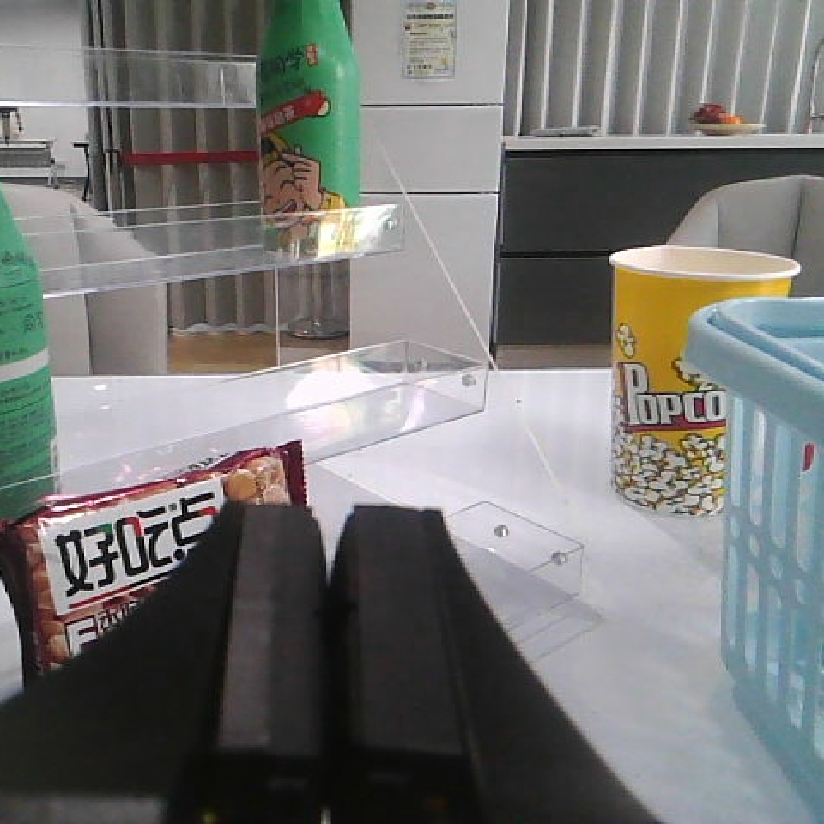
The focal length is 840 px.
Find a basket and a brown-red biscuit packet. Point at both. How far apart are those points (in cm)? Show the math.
Basket: pixel (795, 361), depth ~ 30.9 cm
Brown-red biscuit packet: pixel (81, 558), depth ~ 32.6 cm
Difference across the image ~ 27.6 cm
Depth difference = 32.6 - 30.9 = 1.7 cm
Total distance = sqrt(difference across the image**2 + depth difference**2) = sqrt(27.6**2 + 1.7**2) = 27.7 cm
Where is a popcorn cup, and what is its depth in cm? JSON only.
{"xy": [668, 411], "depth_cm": 57.3}
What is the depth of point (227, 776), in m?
0.069
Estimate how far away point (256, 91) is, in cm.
51.8
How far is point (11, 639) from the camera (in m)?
0.460
